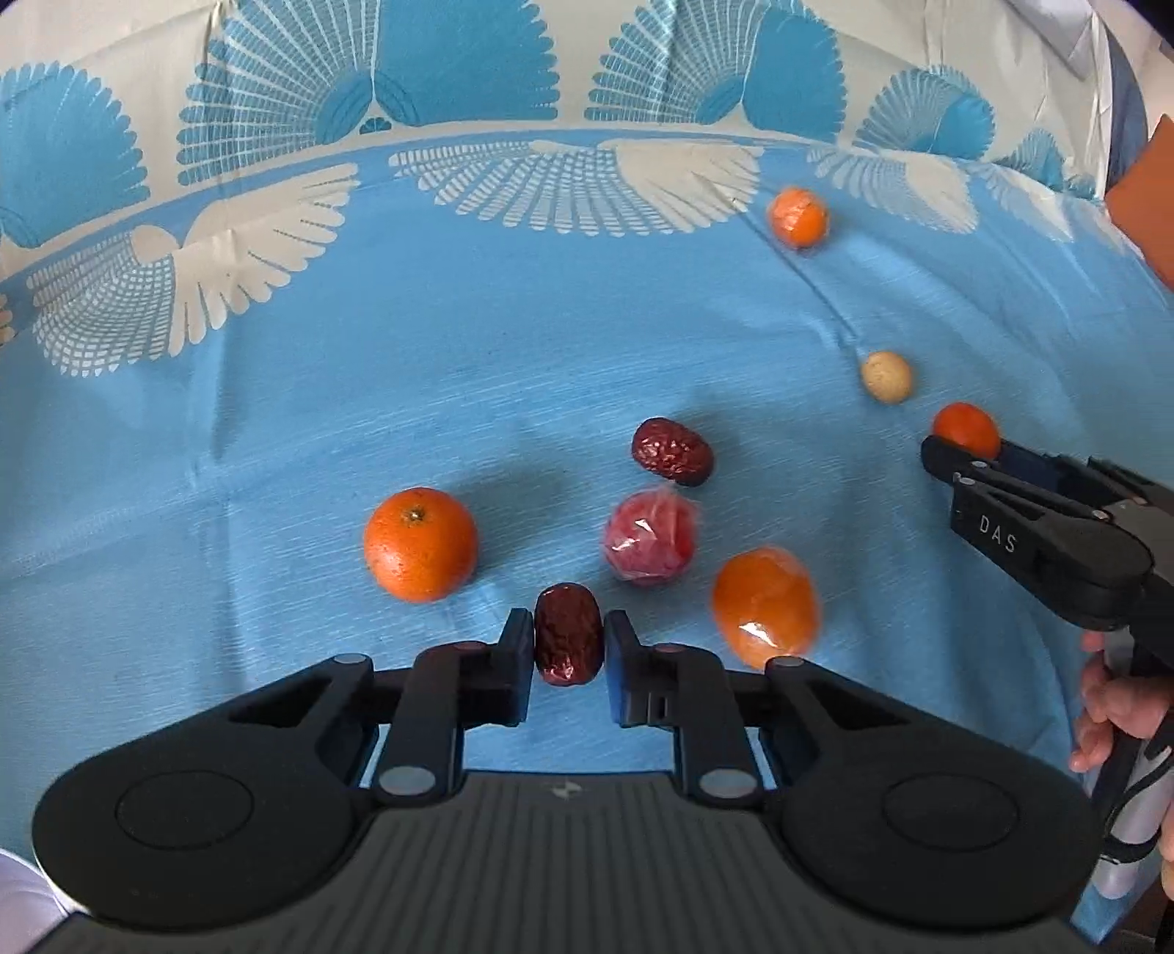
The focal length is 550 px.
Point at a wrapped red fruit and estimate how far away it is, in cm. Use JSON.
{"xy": [649, 537], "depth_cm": 17.3}
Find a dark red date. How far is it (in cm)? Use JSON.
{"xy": [567, 632], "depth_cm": 13.7}
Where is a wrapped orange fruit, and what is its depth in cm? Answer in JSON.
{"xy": [765, 607], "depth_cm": 15.7}
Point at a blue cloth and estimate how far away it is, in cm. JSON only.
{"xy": [367, 382], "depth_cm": 22.3}
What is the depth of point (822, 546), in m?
0.198
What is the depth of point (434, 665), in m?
0.092
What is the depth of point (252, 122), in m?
0.255
